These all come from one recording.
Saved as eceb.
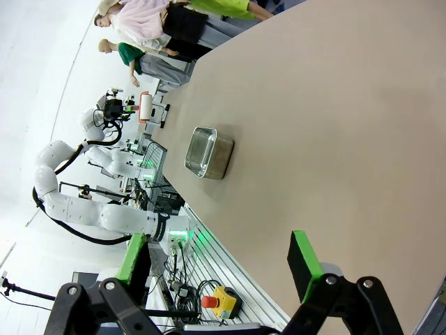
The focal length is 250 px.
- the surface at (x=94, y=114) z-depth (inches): 42
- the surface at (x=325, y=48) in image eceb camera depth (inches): 15
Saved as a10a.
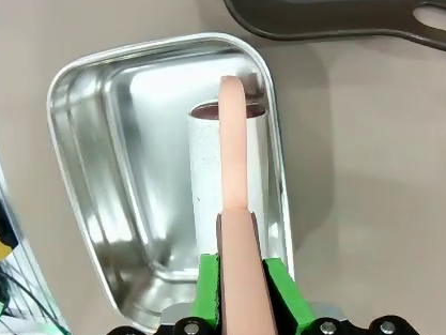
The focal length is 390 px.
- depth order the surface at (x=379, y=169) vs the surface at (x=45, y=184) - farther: surface at (x=45, y=184)
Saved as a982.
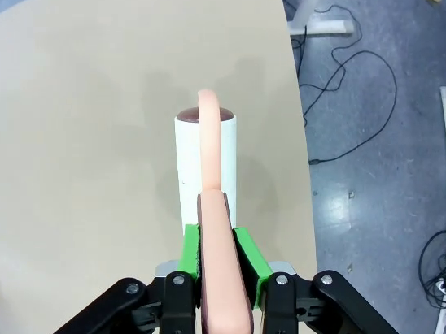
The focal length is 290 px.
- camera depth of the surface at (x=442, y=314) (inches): 46
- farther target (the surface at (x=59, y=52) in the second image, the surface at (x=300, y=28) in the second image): surface at (x=59, y=52) in the second image
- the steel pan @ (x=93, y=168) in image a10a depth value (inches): 10
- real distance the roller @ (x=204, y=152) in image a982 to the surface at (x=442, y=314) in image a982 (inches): 71
